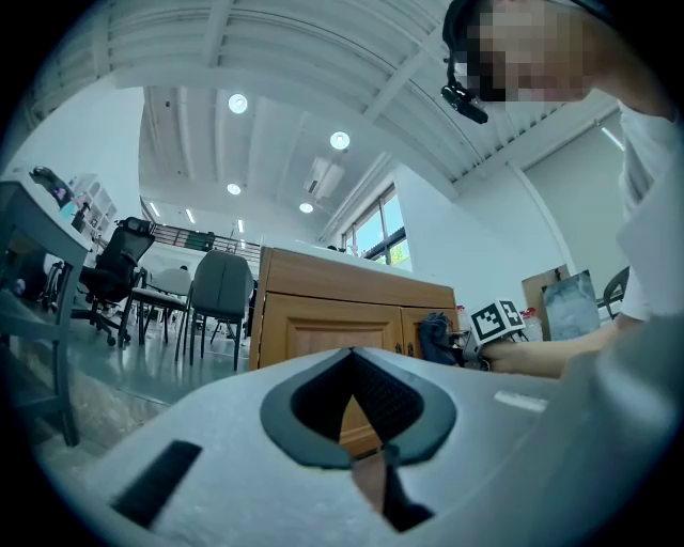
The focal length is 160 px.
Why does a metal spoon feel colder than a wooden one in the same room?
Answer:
Metal conducts heat away from your hand faster than wood does.
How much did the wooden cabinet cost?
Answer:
I can't tell its price from the photo.
Give me the range from the camera to point (x=342, y=243). In cm, please. A rough figure will do.
Answer:
Roughly 700 cm.
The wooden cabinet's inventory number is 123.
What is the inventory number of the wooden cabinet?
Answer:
The wooden cabinet's inventory number is 123.
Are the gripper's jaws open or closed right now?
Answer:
The jaws look open in the middle, but their tips appear to meet, so I can't say for certain.
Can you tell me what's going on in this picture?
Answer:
A wide-angle view from a gripper shows a bright, high-ceilinged room with chairs, a wooden cabinet, and a person in a white top wearing something on their head.
Okay, how far behind the point seen at (x=436, y=335) does point (x=269, y=191) sit? In cm, please. A rough figure will do.
Answer:
Roughly 613 cm.
